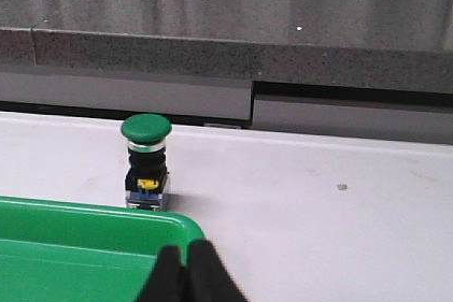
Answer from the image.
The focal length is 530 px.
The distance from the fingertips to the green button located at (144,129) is 28.0 cm.
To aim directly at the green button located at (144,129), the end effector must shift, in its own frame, down.
